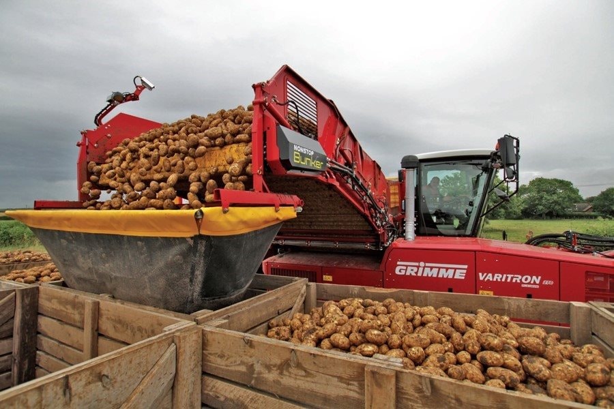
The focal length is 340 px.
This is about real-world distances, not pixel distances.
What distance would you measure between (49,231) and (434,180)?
192 inches

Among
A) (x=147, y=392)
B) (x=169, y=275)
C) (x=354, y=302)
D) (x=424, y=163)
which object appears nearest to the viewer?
(x=147, y=392)

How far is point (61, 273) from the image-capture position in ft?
10.5

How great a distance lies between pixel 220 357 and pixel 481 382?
1.45 m

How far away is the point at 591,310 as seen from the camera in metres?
2.45

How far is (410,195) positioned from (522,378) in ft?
9.13

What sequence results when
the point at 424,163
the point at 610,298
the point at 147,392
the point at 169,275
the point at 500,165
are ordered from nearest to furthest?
1. the point at 147,392
2. the point at 169,275
3. the point at 610,298
4. the point at 500,165
5. the point at 424,163

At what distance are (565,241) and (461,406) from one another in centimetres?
473

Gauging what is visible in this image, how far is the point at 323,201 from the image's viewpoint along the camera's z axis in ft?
14.0

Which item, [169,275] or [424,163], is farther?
[424,163]

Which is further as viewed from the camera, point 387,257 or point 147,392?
point 387,257

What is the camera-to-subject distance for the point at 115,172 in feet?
11.7

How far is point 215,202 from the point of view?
7.80 feet

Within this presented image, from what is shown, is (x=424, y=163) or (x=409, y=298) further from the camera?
(x=424, y=163)

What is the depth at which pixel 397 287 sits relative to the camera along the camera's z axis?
4359 millimetres

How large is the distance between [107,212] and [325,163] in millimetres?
1951

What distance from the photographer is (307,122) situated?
3787 millimetres

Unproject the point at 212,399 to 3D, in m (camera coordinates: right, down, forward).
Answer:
(-0.52, 1.09, 1.89)

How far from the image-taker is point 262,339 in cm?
182

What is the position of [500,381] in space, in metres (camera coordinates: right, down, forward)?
(1.04, 0.95, 1.82)

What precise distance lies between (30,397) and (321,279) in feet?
12.6

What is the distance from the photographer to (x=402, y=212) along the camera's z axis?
18.7ft

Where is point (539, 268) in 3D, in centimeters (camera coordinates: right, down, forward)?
(255, 71, 372)
